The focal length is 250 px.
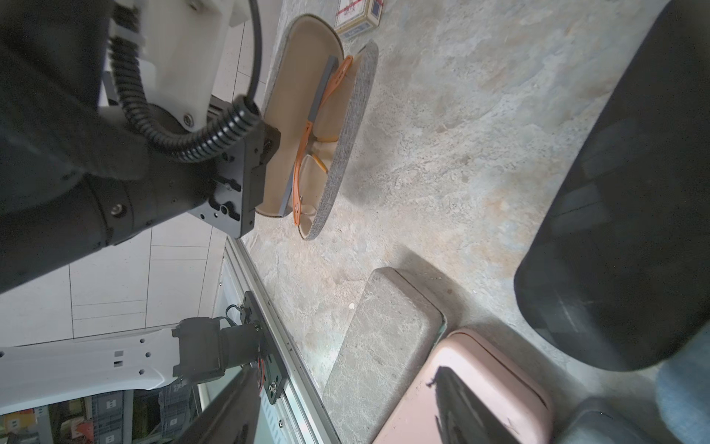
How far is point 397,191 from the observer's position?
24.3 cm

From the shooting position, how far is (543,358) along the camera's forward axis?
0.150 m

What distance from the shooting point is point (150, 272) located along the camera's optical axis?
1.975ft

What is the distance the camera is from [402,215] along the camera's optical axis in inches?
9.31

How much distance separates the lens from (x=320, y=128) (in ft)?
0.722

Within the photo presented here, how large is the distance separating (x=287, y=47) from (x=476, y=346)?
0.251 metres

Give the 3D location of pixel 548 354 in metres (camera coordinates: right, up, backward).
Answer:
(0.123, -0.067, -0.148)

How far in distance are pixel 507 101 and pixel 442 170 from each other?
60 millimetres

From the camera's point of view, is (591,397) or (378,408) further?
(378,408)

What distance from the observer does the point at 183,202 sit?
159mm

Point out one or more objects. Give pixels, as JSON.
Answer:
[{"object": "case", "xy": [348, 127]}]

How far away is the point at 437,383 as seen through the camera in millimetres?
93

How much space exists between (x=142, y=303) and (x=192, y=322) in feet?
1.159

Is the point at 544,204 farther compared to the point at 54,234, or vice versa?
the point at 544,204

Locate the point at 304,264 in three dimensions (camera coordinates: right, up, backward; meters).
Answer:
(-0.060, -0.043, -0.373)

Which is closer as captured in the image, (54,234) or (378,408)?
(54,234)

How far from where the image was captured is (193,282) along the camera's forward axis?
2.203ft

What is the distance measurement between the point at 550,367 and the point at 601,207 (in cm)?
9.3
